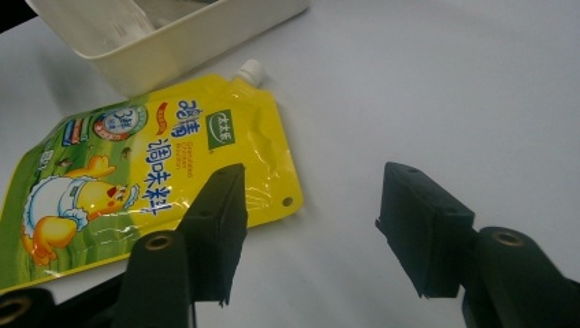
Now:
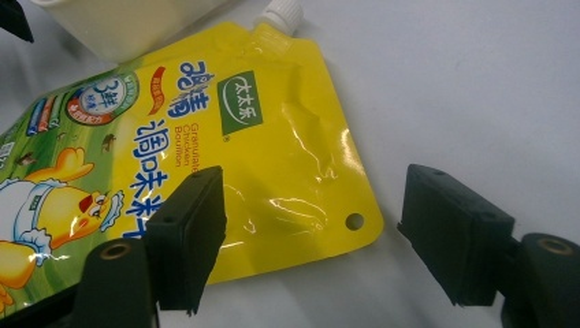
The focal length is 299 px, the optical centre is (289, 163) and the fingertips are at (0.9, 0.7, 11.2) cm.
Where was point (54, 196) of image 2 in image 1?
[88, 187]
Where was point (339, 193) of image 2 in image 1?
[280, 186]
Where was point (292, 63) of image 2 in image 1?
[256, 105]
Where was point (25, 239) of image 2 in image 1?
[68, 215]
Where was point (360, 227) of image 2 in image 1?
[290, 204]
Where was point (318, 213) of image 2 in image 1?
[266, 197]
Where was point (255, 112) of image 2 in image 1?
[230, 136]
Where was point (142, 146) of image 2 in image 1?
[152, 155]
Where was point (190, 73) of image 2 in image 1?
[186, 107]
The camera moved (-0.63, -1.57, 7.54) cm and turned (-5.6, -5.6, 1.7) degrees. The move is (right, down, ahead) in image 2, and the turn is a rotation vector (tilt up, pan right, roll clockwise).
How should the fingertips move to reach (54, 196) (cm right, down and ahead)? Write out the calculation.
Match in image 1: (88, 187)
Lens distortion: small
Without the rotation = (88, 187) rotated by (5.6, 5.6, -1.7) degrees = (129, 162)
Shift in x = 129 - 54 = 75 px
Pixels from centre = 129 - 289 = -160 px
Depth = (focal length * move right - pixels from centre * move ahead) / shift = (299 * (-0.63) - (-160) * 7.54) / 75 = (-188.37 - (-1206.4)) / 75 = 1018.03 / 75 = 13.6 cm
Right of the camera ~ -10.9 cm
Down from the camera ~ 1.5 cm
Offset = (right, down, depth) - fingertips = (-10.9, 1.5, 13.6) - (0.9, 0.7, 11.2) = (-11.8, 0.8, 2.4) cm
Between the fingers? no
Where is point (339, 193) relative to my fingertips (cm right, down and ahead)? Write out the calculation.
Match in image 1: (280, 186)
Lens distortion: small
Without the rotation = (280, 186) rotated by (5.6, 5.6, -1.7) degrees = (310, 157)
Shift in y = 157 - 193 = -36 px
Pixels from centre = 157 - 163 = -6 px
Depth = (focal length * move down - pixels from centre * move ahead) / shift = (299 * (-1.57) - (-6) * 7.54) / (-36) = (-469.43 - (-45.24)) / (-36) = -424.19 / (-36) = 11.8 cm
Right of the camera = (x - centre x) * depth / focal length = (339 - 289) * 11.8 / 299 = 2.0 cm
Down from the camera = (y - centre y) * depth / focal length = (193 - 163) * 11.8 / 299 = 1.2 cm
Offset = (right, down, depth) - fingertips = (2.0, 1.2, 11.8) - (0.9, 0.7, 11.2) = (1.1, 0.5, 0.6) cm
Between the fingers? yes
